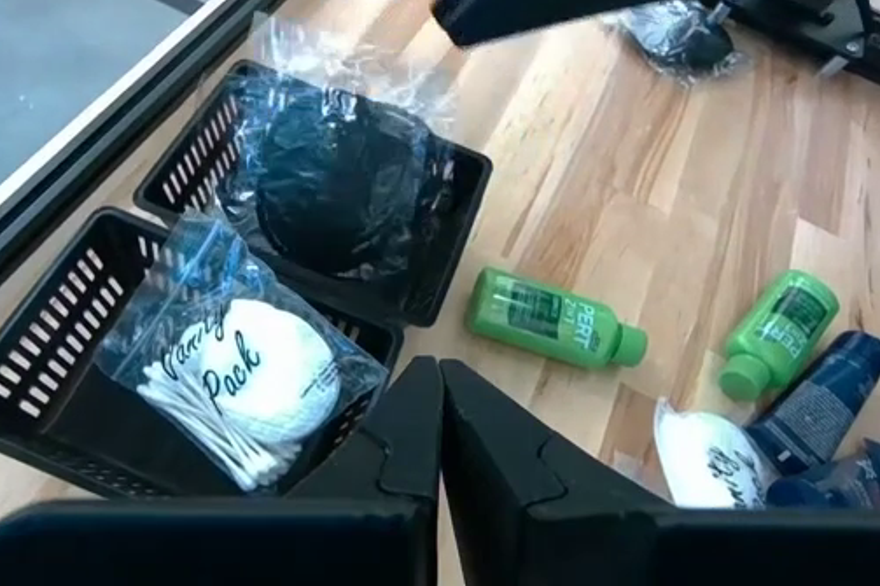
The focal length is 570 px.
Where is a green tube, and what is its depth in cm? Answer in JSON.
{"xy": [525, 313], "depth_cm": 30.8}
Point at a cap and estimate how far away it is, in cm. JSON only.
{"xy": [747, 375], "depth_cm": 31.5}
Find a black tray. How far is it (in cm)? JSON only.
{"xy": [35, 404], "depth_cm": 25.4}
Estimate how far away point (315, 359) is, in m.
0.246
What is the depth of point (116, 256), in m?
0.274
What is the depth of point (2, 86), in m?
1.432
